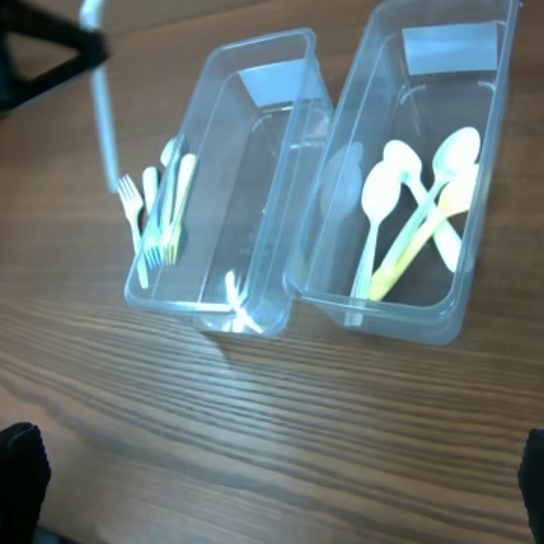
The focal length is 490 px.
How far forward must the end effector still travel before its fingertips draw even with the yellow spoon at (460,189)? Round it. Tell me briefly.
Still 14 inches.
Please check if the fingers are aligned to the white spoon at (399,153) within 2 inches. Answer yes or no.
No
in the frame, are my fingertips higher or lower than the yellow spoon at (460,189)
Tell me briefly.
The fingertips are lower in the frame.
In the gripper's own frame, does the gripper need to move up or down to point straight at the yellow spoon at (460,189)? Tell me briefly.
It's down.
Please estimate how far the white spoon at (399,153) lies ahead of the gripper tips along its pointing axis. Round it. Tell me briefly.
The white spoon at (399,153): 17 inches.
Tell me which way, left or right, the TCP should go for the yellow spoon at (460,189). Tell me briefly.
Pretty sure it's right.
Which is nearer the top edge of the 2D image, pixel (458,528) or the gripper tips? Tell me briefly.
The gripper tips are nearer the top of the 2D image than pixel (458,528).
